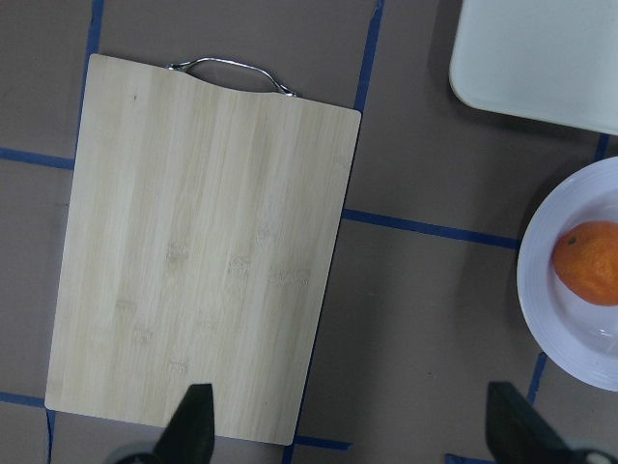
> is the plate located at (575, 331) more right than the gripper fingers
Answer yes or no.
Yes
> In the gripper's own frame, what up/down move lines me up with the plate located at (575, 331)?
2.7 in down
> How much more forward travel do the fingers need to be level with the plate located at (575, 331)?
10.7 in
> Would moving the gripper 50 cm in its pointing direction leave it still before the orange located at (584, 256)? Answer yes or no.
No
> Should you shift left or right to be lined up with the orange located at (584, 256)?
Right
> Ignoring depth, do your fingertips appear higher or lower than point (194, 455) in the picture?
Higher
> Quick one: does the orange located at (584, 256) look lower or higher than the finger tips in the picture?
Higher
